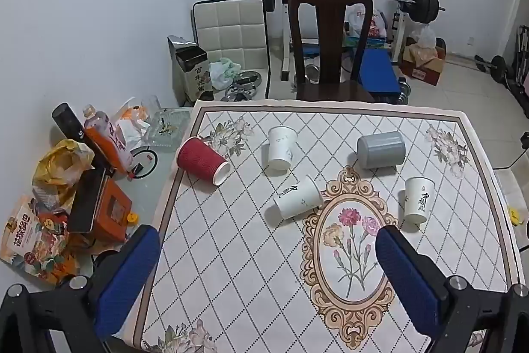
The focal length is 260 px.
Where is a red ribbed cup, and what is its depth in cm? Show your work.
Location: (202, 160)
Endpoints: (181, 145), (223, 180)
Size in pixels = sqrt((223 - 181)**2 + (180 - 145)**2) = 55 px
Actual size ~ 11.3 cm
Distance from the camera = focal length * actual size / size in pixels = 260 * 11.3 / 55 = 53.4 cm
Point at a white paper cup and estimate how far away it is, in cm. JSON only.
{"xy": [298, 197], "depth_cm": 45.7}
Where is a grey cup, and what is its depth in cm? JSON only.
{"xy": [382, 149], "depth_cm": 49.6}
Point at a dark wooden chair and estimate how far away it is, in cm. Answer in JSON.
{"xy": [328, 39], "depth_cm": 109.4}
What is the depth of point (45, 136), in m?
0.424
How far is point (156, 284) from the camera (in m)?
0.408
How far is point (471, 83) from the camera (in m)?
1.795
